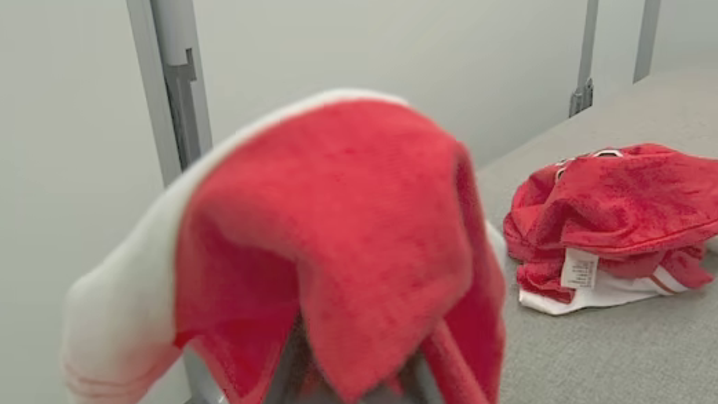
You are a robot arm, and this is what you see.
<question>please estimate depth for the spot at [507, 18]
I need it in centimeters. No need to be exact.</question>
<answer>The camera is 122 cm from the spot at [507, 18].</answer>
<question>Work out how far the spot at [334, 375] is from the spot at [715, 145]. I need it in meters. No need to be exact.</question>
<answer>About 0.79 m, straight-line.</answer>
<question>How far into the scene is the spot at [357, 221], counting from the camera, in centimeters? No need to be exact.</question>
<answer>That's 8 cm.</answer>
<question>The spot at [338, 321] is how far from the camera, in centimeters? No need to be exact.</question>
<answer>Depth: 8 cm.</answer>
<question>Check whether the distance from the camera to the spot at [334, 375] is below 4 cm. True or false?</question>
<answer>False.</answer>
